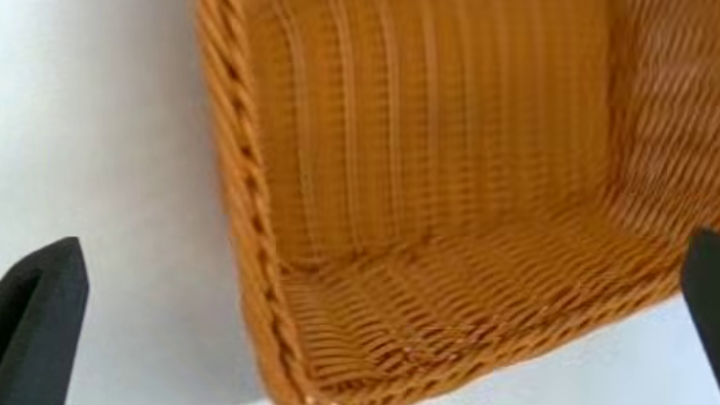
- the orange-tan basket at (489, 122) camera distance: 45.6 cm.
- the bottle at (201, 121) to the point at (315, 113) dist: Not visible.
